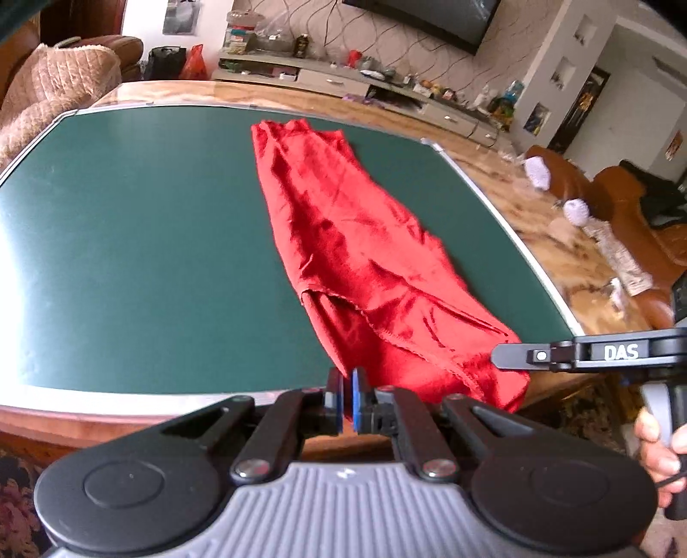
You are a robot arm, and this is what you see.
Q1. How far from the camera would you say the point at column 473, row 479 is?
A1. The camera is 2.1 in from the point at column 473, row 479.

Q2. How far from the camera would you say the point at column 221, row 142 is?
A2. The camera is 16.2 in from the point at column 221, row 142.

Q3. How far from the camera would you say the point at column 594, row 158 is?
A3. The camera is 113.6 in from the point at column 594, row 158.

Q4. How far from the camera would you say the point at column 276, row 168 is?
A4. The camera is 15.3 in from the point at column 276, row 168.

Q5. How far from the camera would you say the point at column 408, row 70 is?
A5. The camera is 75.9 in from the point at column 408, row 70.

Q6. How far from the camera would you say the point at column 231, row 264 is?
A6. The camera is 11.0 in from the point at column 231, row 264.

